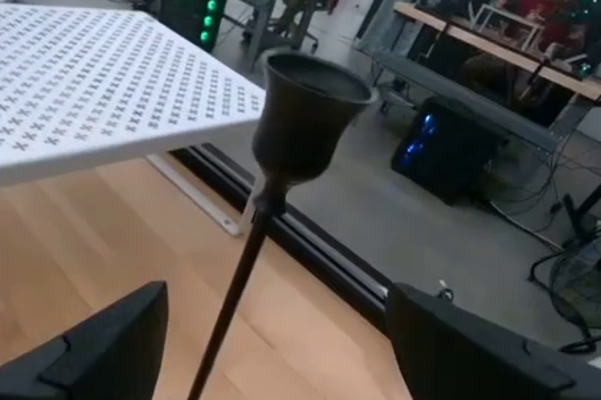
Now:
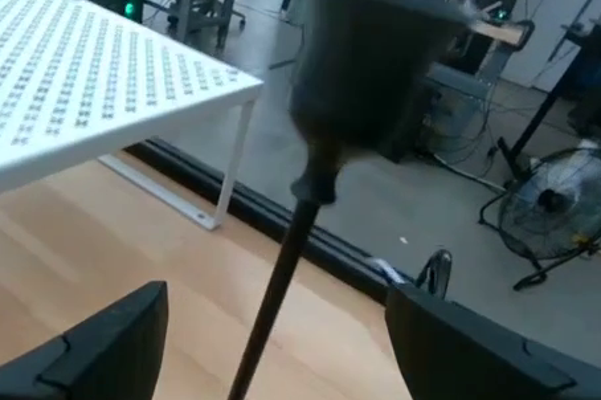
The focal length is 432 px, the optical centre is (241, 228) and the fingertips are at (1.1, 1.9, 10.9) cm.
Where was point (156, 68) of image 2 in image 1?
[204, 89]
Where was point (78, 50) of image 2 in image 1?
[142, 67]
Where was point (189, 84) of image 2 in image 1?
[228, 106]
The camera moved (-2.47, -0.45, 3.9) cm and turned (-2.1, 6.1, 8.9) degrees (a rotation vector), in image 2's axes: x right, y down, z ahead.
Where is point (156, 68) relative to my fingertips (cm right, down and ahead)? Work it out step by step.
Same point in image 1: (204, 89)
Lens distortion: small
With the camera's turn undone = (204, 89) rotated by (2.1, -6.1, -8.9) degrees = (133, 80)
Parallax in x = 133 - 156 = -23 px
Pixels from centre = 133 - 241 = -108 px
Depth = (focal length × move right - pixels from centre × move ahead) / parallax = (432 × (-2.47) - (-108) × 3.9) / (-23) = (-1067.04 - (-421.2)) / (-23) = -645.84 / (-23) = 28.1 cm
Right of the camera = (x - centre x) × depth / focal length = (156 - 241) × 28.1 / 432 = -5.5 cm
Down from the camera = (y - centre y) × depth / focal length = (68 - 228) × 28.1 / 432 = -10.4 cm
Offset = (right, down, depth) - fingertips = (-5.5, -10.4, 28.1) - (1.1, 1.9, 10.9) = (-6.6, -12.3, 17.2) cm
Between the fingers? no
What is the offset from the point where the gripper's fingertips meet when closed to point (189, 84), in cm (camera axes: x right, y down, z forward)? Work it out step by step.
Same point in image 1: (228, 106)
Lens distortion: small
With the camera's turn undone = (228, 106) rotated by (2.1, -6.1, -8.9) degrees = (161, 94)
Parallax in x = 161 - 189 = -28 px
Pixels from centre = 161 - 241 = -80 px
Depth = (focal length × move right - pixels from centre × move ahead) / parallax = (432 × (-2.47) - (-80) × 3.9) / (-28) = (-1067.04 - (-312)) / (-28) = -755.04 / (-28) = 27.0 cm
Right of the camera = (x - centre x) × depth / focal length = (189 - 241) × 27.0 / 432 = -3.2 cm
Down from the camera = (y - centre y) × depth / focal length = (84 - 228) × 27.0 / 432 = -9.0 cm
Offset = (right, down, depth) - fingertips = (-3.2, -9.0, 27.0) - (1.1, 1.9, 10.9) = (-4.3, -10.9, 16.1) cm
Between the fingers? no
